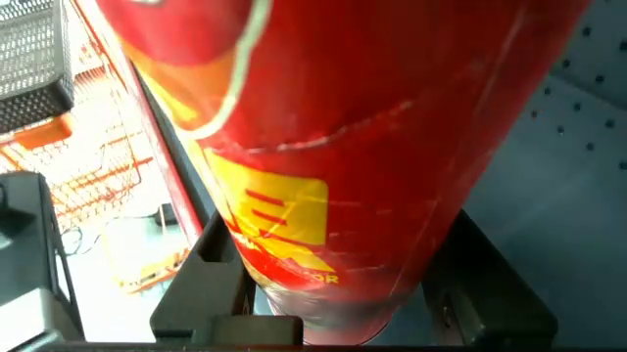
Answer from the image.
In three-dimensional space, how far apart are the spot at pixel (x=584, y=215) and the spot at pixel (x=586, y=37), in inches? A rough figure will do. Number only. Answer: 5
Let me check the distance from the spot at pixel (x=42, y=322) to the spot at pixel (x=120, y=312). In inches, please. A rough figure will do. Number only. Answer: 38
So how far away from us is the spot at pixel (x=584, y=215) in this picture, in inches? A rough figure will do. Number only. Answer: 10
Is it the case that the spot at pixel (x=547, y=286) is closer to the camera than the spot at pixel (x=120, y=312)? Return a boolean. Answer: True
